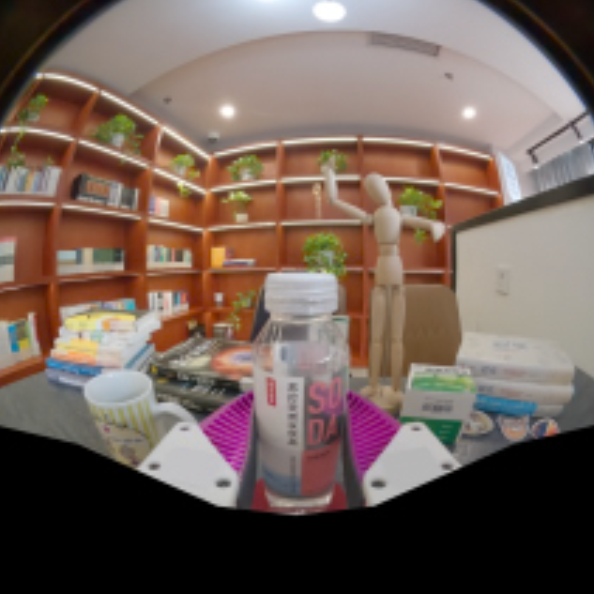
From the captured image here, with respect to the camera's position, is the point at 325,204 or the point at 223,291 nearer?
the point at 325,204

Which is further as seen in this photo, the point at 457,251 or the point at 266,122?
the point at 266,122

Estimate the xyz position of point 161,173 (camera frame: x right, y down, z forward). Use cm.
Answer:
(-111.8, -101.5, 161.1)

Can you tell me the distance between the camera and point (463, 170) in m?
1.884

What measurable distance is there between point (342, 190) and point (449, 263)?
4.065ft

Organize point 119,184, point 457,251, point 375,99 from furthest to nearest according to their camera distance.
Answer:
point 375,99 > point 119,184 > point 457,251

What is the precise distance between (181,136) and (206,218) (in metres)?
0.908

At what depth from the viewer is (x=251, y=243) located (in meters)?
2.441

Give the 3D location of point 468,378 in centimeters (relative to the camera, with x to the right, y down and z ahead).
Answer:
(19.9, 9.6, 22.1)

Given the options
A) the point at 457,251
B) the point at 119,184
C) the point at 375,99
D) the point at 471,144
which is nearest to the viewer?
the point at 457,251

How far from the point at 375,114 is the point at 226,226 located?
1.821 meters

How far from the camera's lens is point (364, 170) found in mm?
2117

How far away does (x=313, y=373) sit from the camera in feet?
0.331

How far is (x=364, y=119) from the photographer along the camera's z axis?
1813 millimetres

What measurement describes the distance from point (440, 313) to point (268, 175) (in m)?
2.151

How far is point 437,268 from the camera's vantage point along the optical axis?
208.0 centimetres

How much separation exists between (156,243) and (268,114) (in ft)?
5.235

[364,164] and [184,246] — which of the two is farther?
[184,246]

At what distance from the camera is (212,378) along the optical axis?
329 mm

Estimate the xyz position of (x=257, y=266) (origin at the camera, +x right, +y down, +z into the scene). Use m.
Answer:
(-0.397, -0.311, 2.447)

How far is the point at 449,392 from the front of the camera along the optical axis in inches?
8.17

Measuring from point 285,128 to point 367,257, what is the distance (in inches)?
60.92

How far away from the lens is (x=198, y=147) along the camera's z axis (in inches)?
78.85
